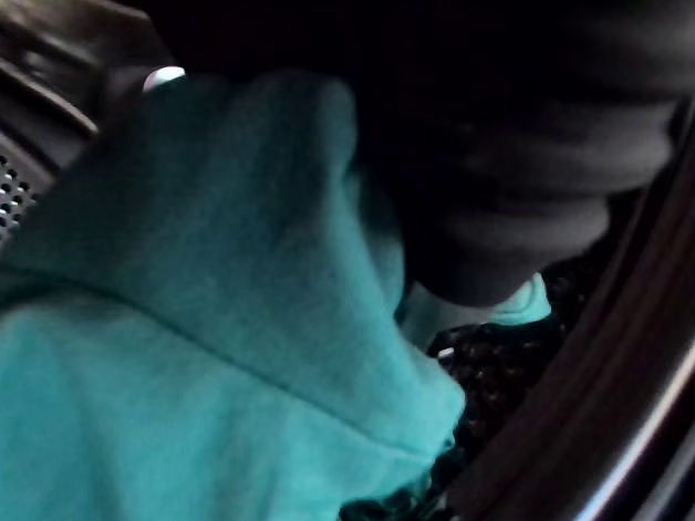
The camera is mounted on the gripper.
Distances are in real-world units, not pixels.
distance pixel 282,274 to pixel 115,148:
4 centimeters.
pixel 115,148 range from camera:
6 centimeters.
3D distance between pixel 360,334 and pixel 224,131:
4 centimeters.
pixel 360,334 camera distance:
6 centimeters.
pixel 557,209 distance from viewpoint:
6 centimeters.
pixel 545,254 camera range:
7 centimeters.
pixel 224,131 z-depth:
6 centimeters.
